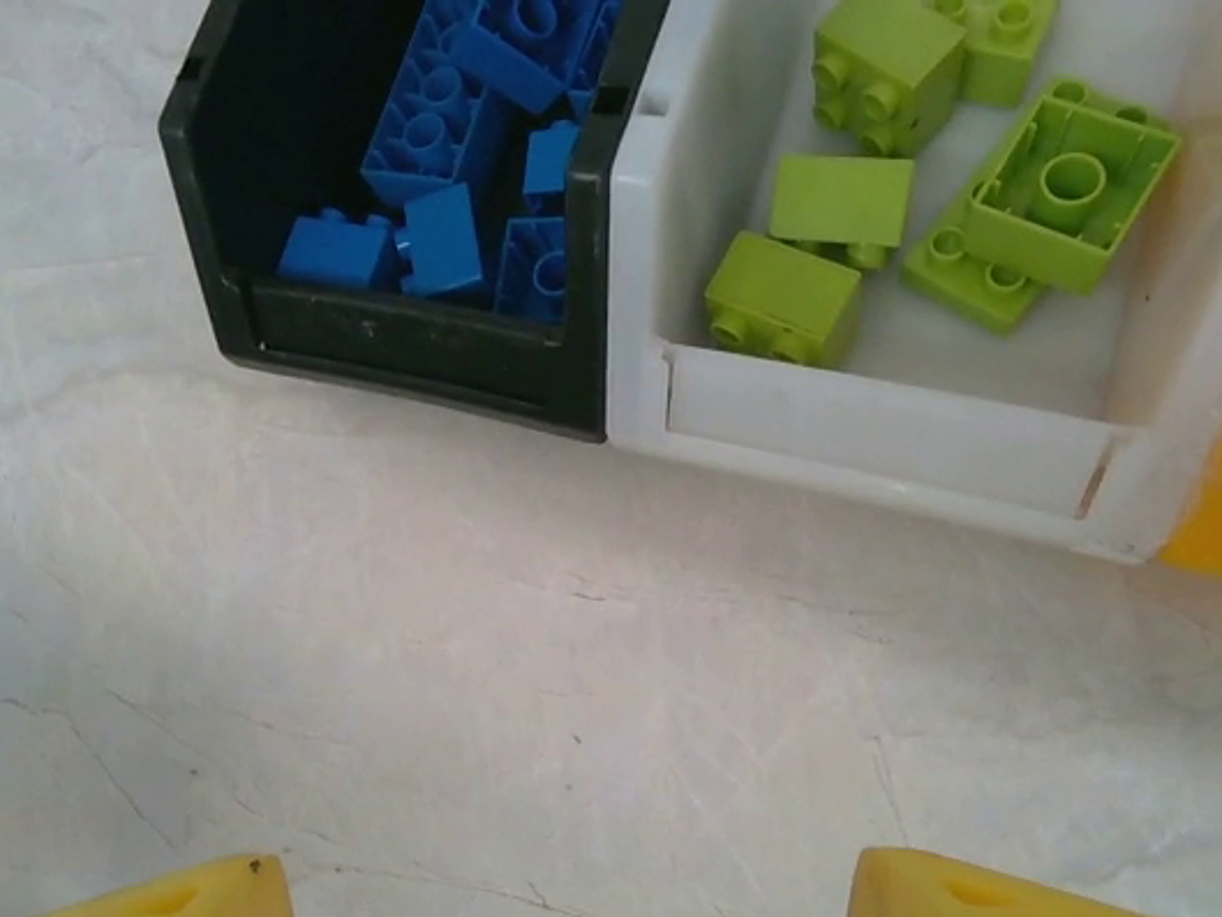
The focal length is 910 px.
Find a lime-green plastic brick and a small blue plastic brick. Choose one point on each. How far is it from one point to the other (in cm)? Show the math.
Lime-green plastic brick: pixel (890, 56), depth ≈ 22.0 cm
Small blue plastic brick: pixel (329, 252), depth ≈ 25.5 cm
Gap across the image ≈ 15.0 cm
Depth gap = 25.5 - 22.0 = 3.5 cm
Distance = sqrt(gap across the image^2 + depth gap^2) = sqrt(15.0^2 + 3.5^2) = 15.4 cm
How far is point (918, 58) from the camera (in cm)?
21.8
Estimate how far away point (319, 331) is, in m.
0.247
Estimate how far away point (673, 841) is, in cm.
22.5
